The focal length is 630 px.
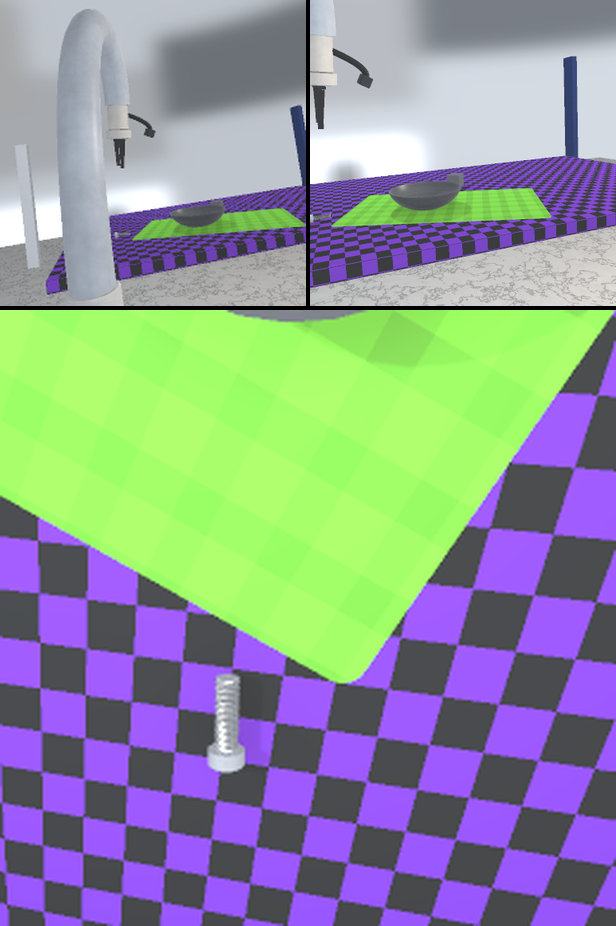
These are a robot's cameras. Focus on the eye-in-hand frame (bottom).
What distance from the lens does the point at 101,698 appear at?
315mm

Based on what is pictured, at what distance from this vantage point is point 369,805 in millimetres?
327

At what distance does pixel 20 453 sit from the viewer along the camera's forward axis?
0.953 ft

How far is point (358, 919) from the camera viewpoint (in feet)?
1.12

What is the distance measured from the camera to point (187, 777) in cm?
32.4

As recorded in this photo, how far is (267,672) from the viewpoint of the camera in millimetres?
312

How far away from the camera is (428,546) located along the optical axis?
301 mm

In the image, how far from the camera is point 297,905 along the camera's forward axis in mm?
341
